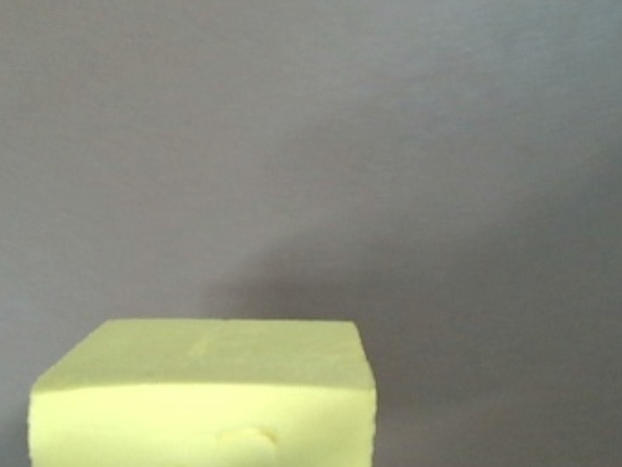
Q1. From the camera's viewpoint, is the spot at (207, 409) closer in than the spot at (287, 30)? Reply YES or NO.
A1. YES

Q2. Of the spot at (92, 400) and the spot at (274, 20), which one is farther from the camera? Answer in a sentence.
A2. The spot at (274, 20) is the more distant one.

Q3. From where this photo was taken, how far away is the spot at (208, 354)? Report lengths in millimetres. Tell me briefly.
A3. Maybe 136 mm.

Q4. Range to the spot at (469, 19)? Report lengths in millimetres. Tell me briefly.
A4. 255 mm from the camera.

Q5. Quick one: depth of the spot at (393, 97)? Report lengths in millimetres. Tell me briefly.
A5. Maybe 251 mm.

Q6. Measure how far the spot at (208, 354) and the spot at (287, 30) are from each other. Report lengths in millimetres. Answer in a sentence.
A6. I'd say 146 mm.

